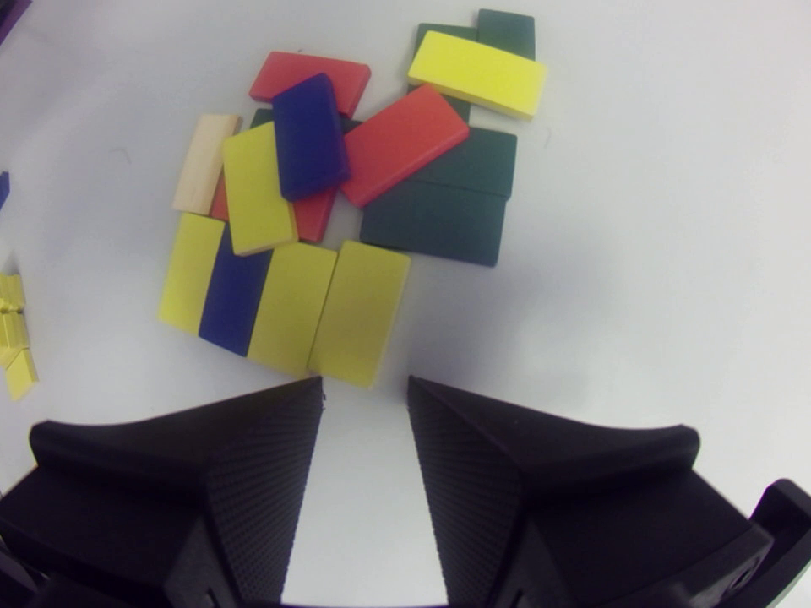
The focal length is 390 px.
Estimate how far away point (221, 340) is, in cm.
12.4
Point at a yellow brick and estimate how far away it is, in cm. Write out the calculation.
Pixel: (360, 313)
Endpoints: (340, 379), (377, 247)
Size in the image = sqrt((377 - 340)**2 + (379 - 247)**2) = 137 px
Real size ~ 4.1 cm
Distance from the camera = focal length * real size / size in the image = 390 * 4.1 / 137 = 11.7 cm
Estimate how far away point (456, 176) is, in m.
0.11
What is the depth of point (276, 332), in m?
0.12
